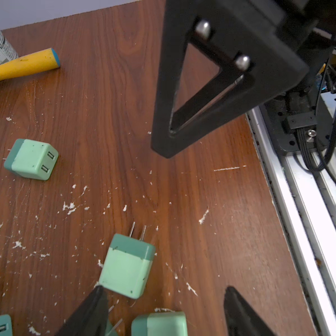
What lateral offset separates the mint plug at pixel 127,274 from the gripper's fingertips? I need it in centimetres. A rough figure will do. Answer in a sentence.
Answer:
Laterally, the mint plug at pixel 127,274 lies away from the gripper tips by 3 cm left.
The mint plug at pixel 127,274 — how far ahead of the fingertips along the approach axis? I need it in centimetres. A rough figure will do. Answer in a sentence.
Answer:
The forward distance from the fingertips along the gripper's pointing direction to the mint plug at pixel 127,274 is 5 cm.
